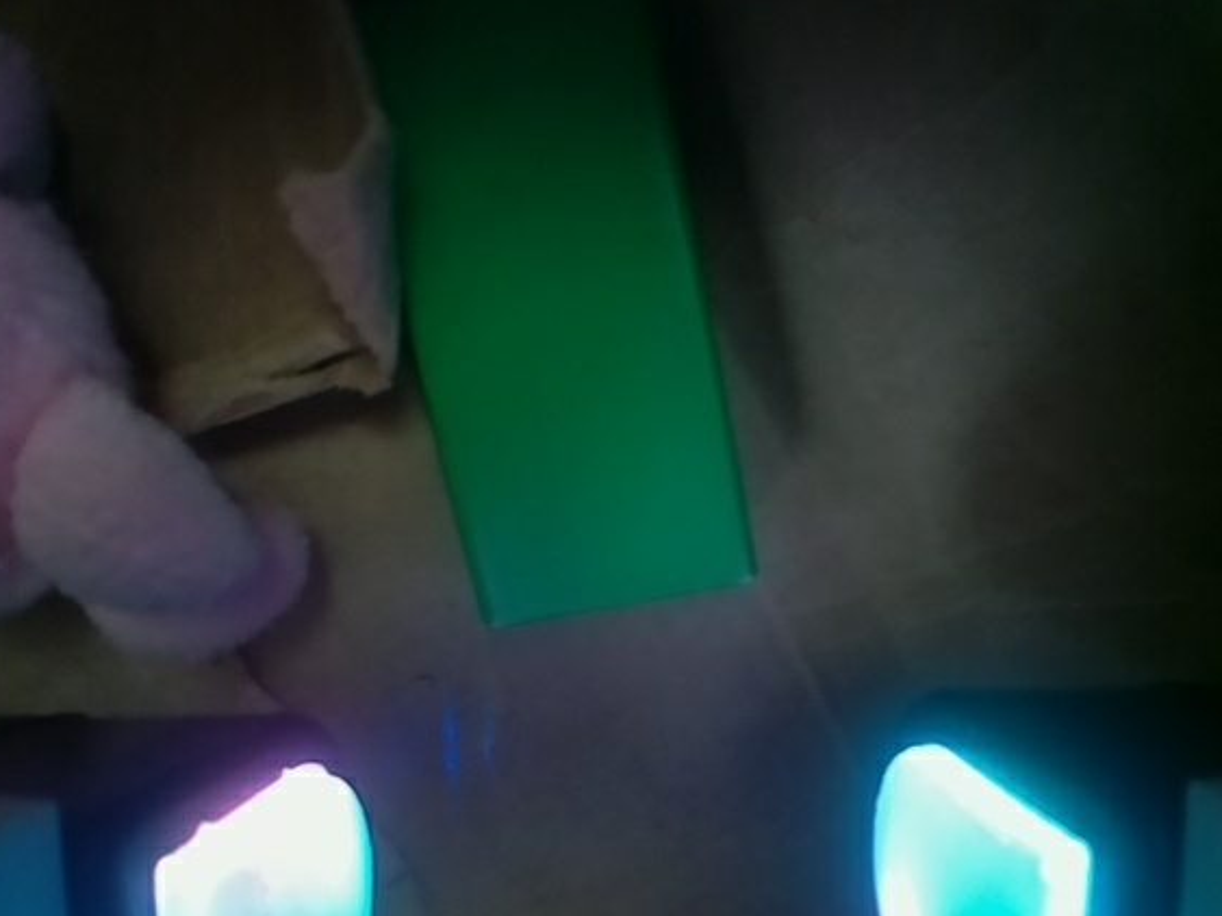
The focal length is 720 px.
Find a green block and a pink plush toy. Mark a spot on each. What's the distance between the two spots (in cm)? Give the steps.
Green block: at (563, 302), depth ≈ 7.4 cm
Pink plush toy: at (48, 446), depth ≈ 5.4 cm
Difference across the image ≈ 4.3 cm
Depth difference = 7.4 - 5.4 = 2.0 cm
Total distance = √(difference across the image² + depth difference²) = √(4.3² + 2.0²) = 4.7 cm
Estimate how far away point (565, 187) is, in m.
0.071
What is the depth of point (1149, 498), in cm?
9.2
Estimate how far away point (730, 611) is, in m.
0.094
